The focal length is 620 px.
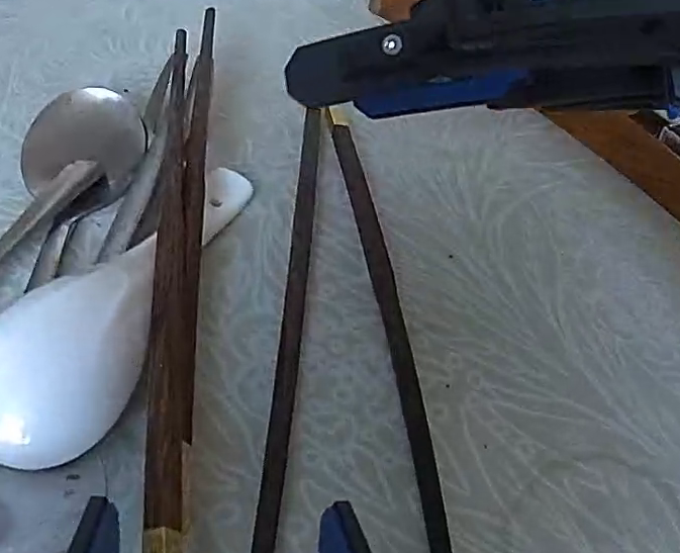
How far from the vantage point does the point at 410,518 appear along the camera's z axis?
14.6cm

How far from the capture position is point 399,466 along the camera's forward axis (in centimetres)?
15.6

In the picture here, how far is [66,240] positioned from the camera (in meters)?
0.187

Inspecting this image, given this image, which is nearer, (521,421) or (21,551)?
(21,551)

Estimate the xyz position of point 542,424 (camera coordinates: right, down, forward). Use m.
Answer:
(0.063, 0.042, 0.178)

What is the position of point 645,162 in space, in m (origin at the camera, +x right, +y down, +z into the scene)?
(0.167, -0.065, 0.303)

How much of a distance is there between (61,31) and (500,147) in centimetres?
24.2

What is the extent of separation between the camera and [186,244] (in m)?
0.175

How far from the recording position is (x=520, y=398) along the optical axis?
0.183 meters

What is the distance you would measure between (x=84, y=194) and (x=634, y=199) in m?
0.261

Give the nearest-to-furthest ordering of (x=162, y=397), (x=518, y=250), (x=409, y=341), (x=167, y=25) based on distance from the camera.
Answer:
(x=162, y=397)
(x=409, y=341)
(x=518, y=250)
(x=167, y=25)

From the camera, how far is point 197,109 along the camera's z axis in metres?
0.227

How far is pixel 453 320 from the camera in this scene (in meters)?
0.200

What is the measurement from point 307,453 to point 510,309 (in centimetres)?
9.5

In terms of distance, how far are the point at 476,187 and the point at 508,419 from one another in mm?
117

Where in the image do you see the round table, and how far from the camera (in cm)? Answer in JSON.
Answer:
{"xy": [571, 396], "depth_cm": 18.9}

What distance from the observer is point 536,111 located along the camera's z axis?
339 mm

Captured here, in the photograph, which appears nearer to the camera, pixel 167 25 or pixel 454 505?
pixel 454 505
